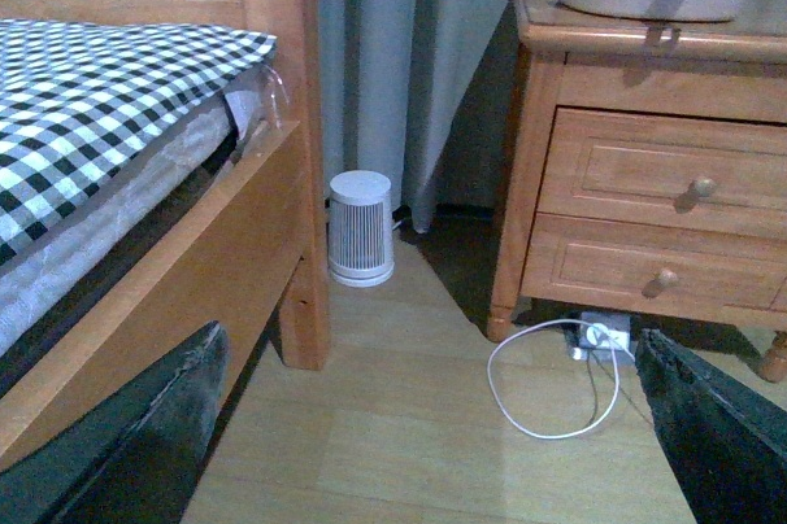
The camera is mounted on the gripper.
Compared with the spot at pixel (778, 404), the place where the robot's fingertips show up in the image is higher.
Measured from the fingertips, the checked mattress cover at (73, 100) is 30 centimeters away.
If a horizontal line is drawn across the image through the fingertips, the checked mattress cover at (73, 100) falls above it.
